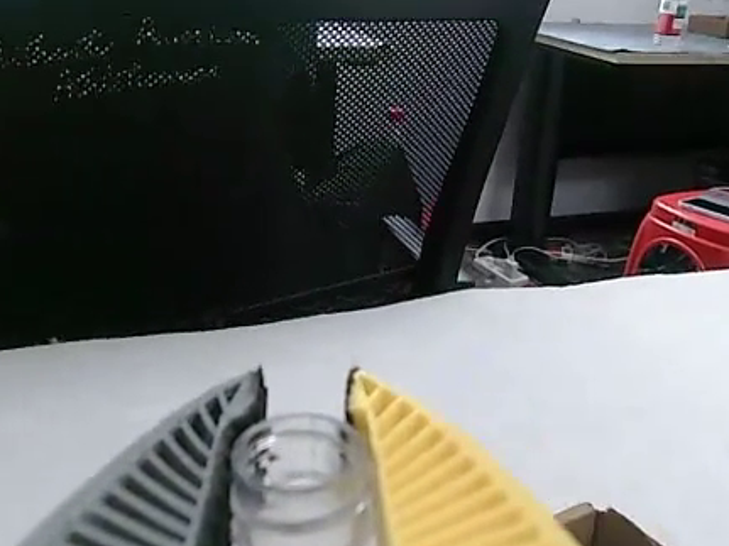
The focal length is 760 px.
Question: Next: the point at (692, 257) or the point at (190, 345), which is closer to the camera?
Answer: the point at (190, 345)

Question: Next: the point at (674, 408) or the point at (675, 181), which is closer to the camera?
Answer: the point at (674, 408)

Question: Next: the point at (584, 389) or the point at (648, 103), which is closer to the camera?
Answer: the point at (584, 389)

Question: From this vantage point, how far off is the point at (131, 200)?
Answer: 51.7 centimeters

